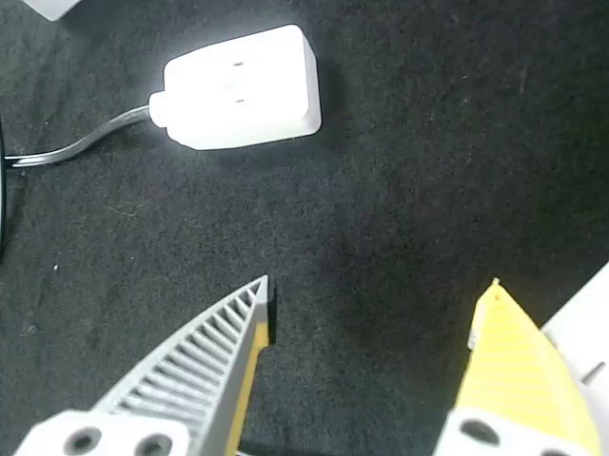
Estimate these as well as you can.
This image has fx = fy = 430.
Input: If you stretched a string from the point at <545, 193> straight to the white two-slot outlet socket block at pixel <237, 90>, how long would it be?
Output: Looks like 8.4 cm.
Input: Work out which of the point at <7, 154> and the point at <545, 193> is closer to the camera.
Output: The point at <545, 193> is nearer the lens.
Input: How far is the white two-slot outlet socket block at pixel <237, 90> from me, looking through this camera?
Output: Roughly 11.7 cm.
Input: What's the distance from my viewpoint to the point at <336, 285>?
Output: About 12.2 cm.
Input: What's the z-distance of the point at <317, 246> from the camera?
Output: Around 12.5 cm.
Input: depth from camera for the point at <148, 281>
Output: Approximately 14.3 cm.
